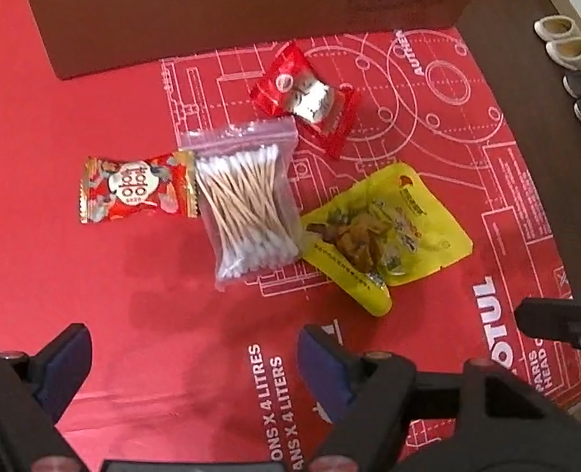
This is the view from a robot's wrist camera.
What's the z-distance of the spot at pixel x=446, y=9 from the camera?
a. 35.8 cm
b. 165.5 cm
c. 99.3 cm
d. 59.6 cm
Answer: a
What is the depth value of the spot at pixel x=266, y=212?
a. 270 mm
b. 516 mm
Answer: a
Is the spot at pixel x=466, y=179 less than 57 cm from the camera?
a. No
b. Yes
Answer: b
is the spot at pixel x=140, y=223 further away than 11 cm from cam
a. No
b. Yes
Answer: b
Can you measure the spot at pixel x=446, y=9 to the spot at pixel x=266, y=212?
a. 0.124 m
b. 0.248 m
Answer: b
